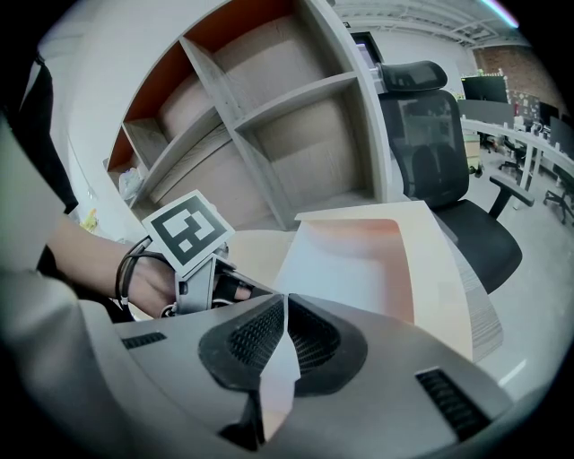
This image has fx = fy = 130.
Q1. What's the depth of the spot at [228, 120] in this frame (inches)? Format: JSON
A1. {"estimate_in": 8.1}

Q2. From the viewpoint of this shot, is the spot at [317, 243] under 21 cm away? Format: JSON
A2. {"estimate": false}

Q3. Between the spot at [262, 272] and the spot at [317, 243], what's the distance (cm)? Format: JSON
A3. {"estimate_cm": 13.2}

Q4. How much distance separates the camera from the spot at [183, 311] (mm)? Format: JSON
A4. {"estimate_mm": 80}

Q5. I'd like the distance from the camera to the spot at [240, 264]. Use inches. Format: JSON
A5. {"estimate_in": 12.8}

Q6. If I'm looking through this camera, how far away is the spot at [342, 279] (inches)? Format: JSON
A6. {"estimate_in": 7.7}

